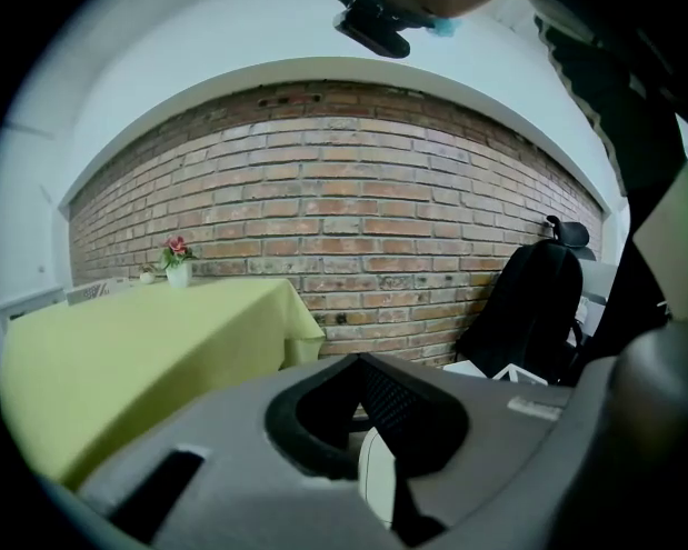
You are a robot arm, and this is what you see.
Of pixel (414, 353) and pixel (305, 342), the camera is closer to pixel (305, 342).
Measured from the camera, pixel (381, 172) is 472mm away.
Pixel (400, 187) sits 481mm from the camera.
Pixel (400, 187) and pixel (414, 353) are 605mm apart.
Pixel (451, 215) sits 501mm from the camera.
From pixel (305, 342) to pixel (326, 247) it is 305mm.
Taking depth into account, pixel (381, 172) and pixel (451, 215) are 282mm apart.
